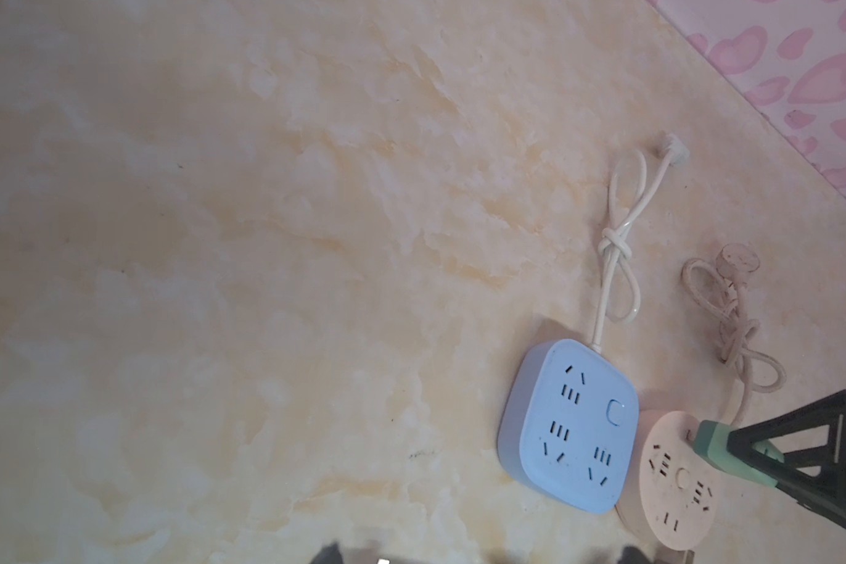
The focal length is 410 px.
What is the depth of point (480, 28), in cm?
32.3
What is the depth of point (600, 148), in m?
0.38
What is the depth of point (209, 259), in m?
0.21
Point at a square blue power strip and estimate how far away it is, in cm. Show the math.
Position in the image: (573, 410)
Opposite edges: (545, 494), (600, 356)
Apparent size = √((600 - 545)² + (494 - 356)²) = 149 px
Real size ≈ 9.9 cm
Depth = focal length · real size / apparent size = 410 · 9.9 / 149 = 27.2 cm
